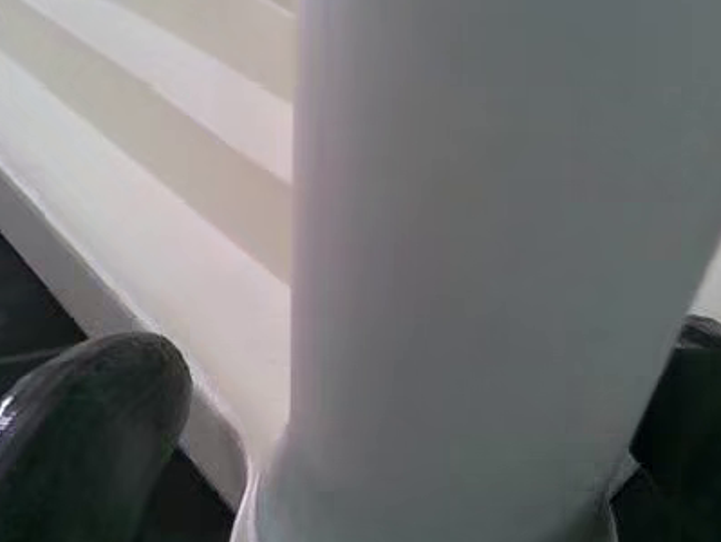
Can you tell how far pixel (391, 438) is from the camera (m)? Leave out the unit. 0.065
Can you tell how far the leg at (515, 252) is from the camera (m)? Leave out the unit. 0.054
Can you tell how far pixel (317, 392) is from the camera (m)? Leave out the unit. 0.069
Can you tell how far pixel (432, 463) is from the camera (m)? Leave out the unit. 0.065
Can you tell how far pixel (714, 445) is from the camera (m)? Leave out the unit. 0.074
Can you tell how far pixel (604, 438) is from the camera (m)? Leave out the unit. 0.068
